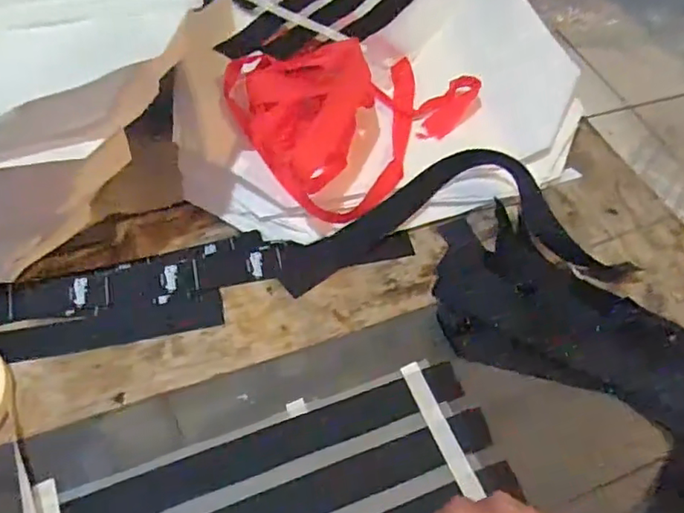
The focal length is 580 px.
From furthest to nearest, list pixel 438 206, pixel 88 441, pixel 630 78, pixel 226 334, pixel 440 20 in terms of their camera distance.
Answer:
pixel 630 78, pixel 440 20, pixel 438 206, pixel 226 334, pixel 88 441

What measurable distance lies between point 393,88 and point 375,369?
26.3 centimetres

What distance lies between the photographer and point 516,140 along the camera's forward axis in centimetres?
48.4

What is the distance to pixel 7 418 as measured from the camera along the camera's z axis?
1.175 feet

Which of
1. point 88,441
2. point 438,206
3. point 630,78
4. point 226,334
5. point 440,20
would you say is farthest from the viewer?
point 630,78

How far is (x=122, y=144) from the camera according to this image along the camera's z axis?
457 mm

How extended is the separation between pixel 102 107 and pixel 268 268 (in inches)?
6.29

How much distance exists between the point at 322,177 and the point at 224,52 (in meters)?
0.163

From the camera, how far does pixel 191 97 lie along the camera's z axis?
48.2 cm

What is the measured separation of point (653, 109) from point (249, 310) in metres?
1.019

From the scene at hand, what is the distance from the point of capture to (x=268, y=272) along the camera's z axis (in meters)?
0.437

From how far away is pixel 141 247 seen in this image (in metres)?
0.439

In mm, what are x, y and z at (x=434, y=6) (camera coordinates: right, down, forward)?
(90, -244, 568)

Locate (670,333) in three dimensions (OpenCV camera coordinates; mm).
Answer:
(224, 53, 398)

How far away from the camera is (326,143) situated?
0.455m

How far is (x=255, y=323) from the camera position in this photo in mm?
411

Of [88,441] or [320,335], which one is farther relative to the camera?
[320,335]

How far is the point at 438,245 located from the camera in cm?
46.0

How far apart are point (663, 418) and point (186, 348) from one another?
31.8cm

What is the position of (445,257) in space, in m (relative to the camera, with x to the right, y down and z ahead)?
(0.080, 0.001, 0.452)

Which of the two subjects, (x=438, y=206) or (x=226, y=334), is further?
(x=438, y=206)

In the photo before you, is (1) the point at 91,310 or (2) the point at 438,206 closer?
(1) the point at 91,310

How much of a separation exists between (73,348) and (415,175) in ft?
0.913
